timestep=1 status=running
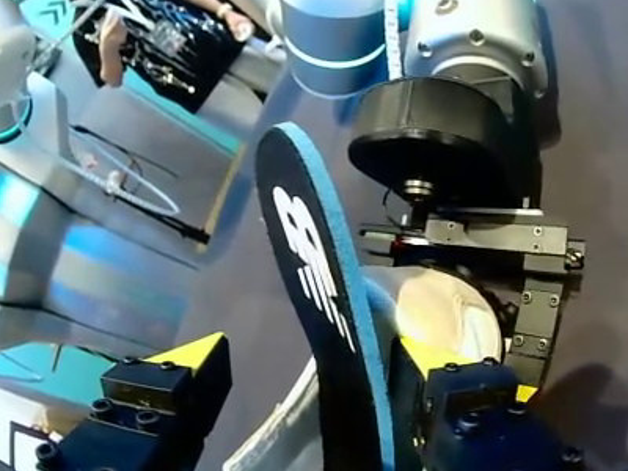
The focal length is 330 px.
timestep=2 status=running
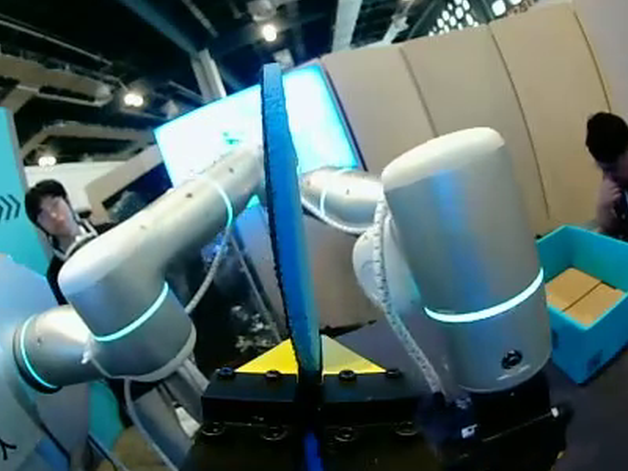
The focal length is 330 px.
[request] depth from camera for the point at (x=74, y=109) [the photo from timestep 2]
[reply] Approx. 440.3 cm.
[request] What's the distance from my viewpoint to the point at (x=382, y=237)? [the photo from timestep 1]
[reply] Approx. 19.8 cm.
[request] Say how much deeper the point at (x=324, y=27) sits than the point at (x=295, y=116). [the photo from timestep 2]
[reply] Approx. 369.4 cm.
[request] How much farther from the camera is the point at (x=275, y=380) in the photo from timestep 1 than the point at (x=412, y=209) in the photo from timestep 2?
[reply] 8.2 cm.
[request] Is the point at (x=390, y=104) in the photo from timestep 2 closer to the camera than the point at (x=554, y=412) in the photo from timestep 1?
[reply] Nope.
